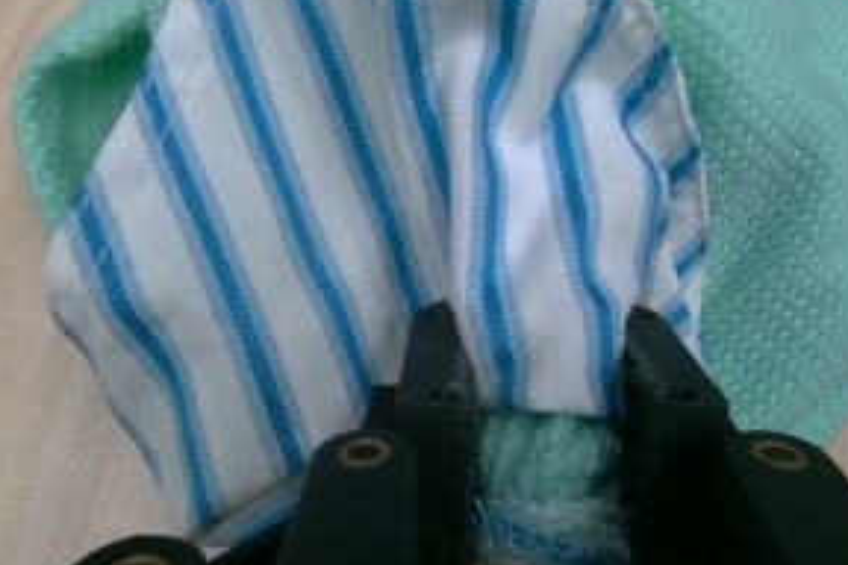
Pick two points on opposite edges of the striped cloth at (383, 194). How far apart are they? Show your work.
Physical size ≈ 9.2 cm
Opposite edges: (50, 304), (685, 95)
Size in pixels = √((685 - 50)² + (304 - 95)²) = 669 px
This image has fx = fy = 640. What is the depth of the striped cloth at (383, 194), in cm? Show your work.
Distance = focal length × physical size / size in pixels = 640 × 9.2 / 669 = 8.8 cm
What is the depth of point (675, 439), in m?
0.08
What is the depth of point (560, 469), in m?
0.09
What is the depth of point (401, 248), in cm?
9.7
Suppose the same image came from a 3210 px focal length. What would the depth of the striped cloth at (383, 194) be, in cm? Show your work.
Distance = focal length × physical size / size in pixels = 3210 × 9.2 / 669 = 44.1 cm
